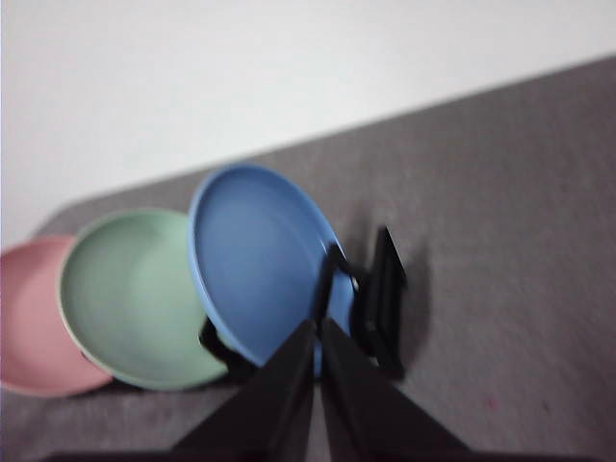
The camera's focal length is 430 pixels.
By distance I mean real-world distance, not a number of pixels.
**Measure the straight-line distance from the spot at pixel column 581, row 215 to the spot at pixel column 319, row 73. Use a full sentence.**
The segment joining the spot at pixel column 581, row 215 and the spot at pixel column 319, row 73 has a length of 48.1 centimeters.

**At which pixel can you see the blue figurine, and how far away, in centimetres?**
I can't answer that: there isn't a blue figurine in the photo.

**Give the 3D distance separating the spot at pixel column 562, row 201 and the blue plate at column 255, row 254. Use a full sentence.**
The direct distance between the spot at pixel column 562, row 201 and the blue plate at column 255, row 254 works out to 32.0 centimeters.

